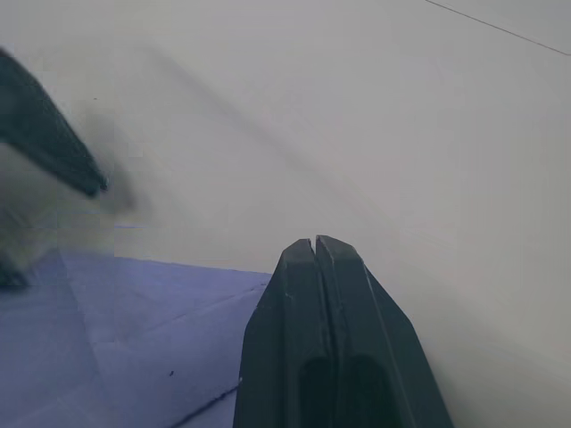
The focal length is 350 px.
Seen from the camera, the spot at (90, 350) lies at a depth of 8.9 centimeters.
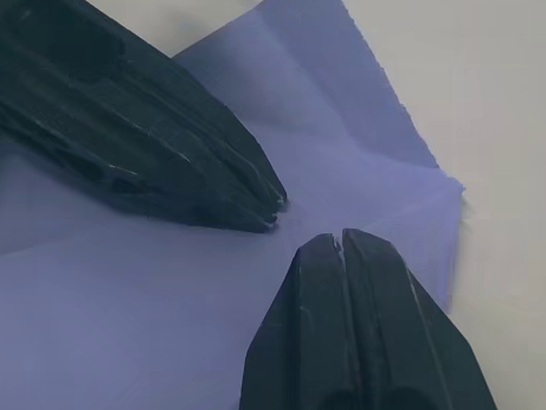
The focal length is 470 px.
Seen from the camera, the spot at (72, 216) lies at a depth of 11.5 centimeters.
